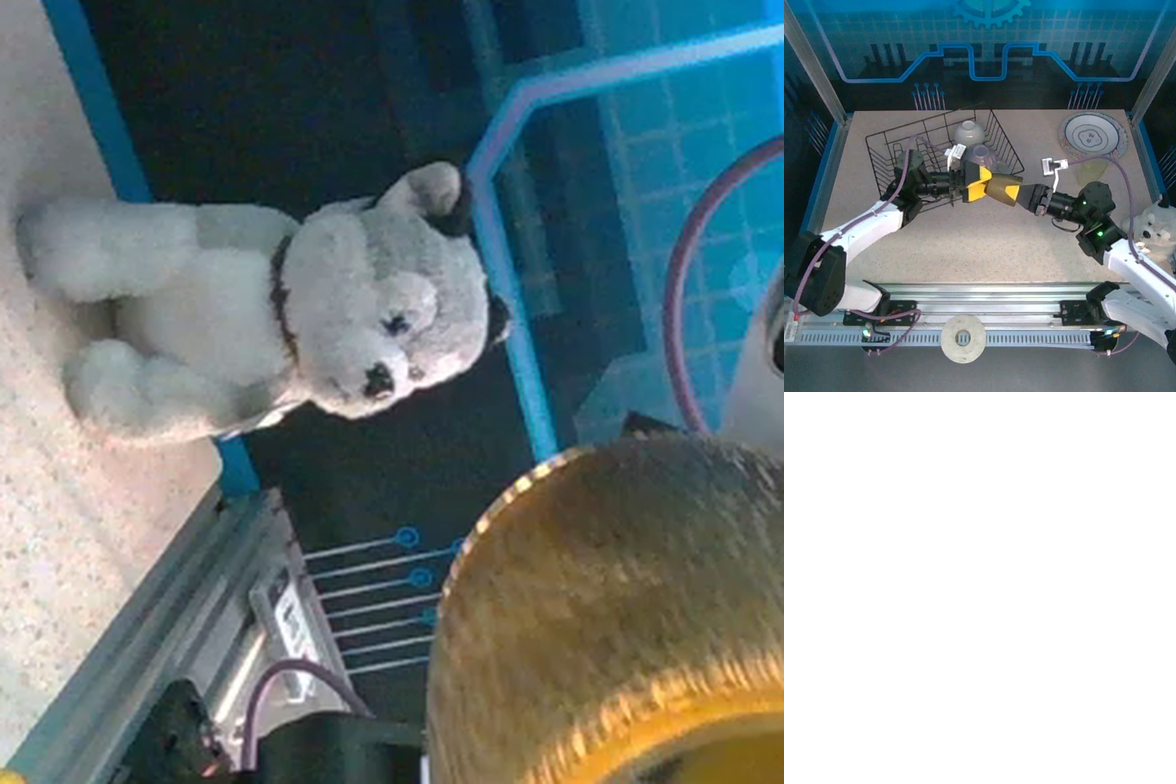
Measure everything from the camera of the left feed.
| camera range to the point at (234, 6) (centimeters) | 67.5 |
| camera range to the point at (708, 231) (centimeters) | 67.1 |
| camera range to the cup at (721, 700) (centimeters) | 9.1 |
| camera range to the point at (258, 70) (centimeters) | 68.6 |
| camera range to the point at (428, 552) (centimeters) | 78.6 |
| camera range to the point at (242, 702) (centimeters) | 66.4 |
